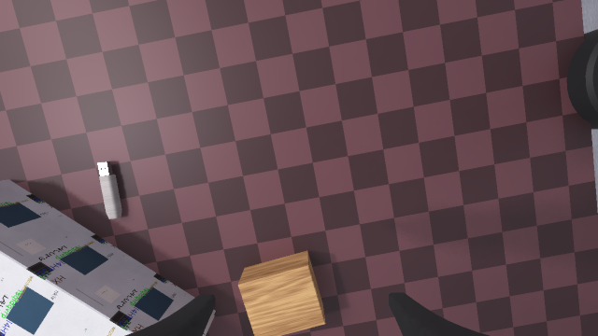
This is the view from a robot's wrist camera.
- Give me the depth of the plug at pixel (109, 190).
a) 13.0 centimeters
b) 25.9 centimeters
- b
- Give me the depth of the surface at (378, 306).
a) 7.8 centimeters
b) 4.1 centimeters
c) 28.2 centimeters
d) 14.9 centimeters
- c
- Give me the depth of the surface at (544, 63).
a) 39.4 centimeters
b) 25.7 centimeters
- b
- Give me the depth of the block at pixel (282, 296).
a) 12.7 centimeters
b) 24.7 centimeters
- b
